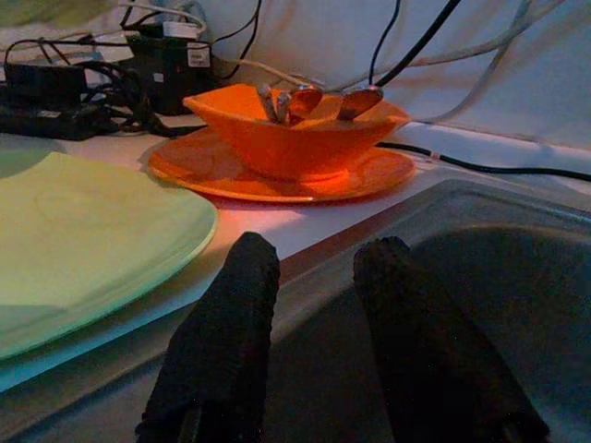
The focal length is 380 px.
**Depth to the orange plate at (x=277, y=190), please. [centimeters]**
27.1cm

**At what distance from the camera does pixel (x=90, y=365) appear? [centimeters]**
11.6cm

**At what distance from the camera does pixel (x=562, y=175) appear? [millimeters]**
331mm

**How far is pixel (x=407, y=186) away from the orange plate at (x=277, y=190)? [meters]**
0.119m

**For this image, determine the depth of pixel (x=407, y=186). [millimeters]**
317mm

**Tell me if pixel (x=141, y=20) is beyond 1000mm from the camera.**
No

